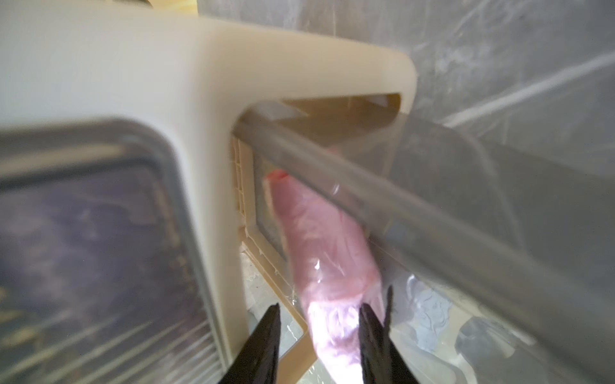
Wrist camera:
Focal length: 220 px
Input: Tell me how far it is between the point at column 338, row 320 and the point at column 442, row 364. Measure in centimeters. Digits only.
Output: 7.6
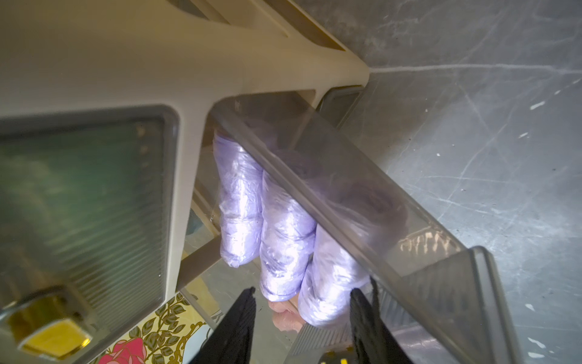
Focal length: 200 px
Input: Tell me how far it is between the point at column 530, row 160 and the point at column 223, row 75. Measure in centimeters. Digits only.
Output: 19.8
